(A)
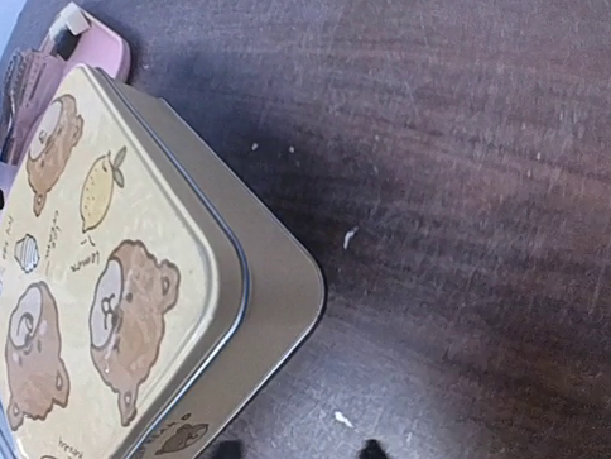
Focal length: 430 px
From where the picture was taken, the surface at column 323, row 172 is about 0.172m away.
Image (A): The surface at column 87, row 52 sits 0.321m from the camera.
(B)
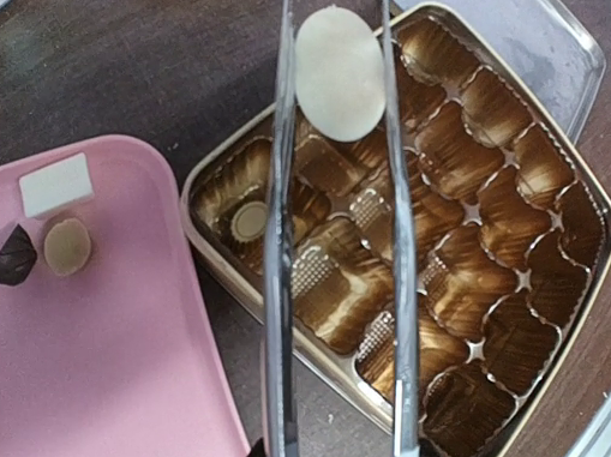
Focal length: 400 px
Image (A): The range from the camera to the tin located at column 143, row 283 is 0.134m.
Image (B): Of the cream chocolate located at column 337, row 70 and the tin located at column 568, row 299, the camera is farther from the tin.
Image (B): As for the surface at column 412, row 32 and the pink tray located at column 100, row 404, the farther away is the surface at column 412, row 32.
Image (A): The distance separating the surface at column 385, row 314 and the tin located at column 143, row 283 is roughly 0.084m.
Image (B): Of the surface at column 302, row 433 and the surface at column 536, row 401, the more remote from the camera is the surface at column 302, row 433.
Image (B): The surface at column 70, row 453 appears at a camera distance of 0.156m.
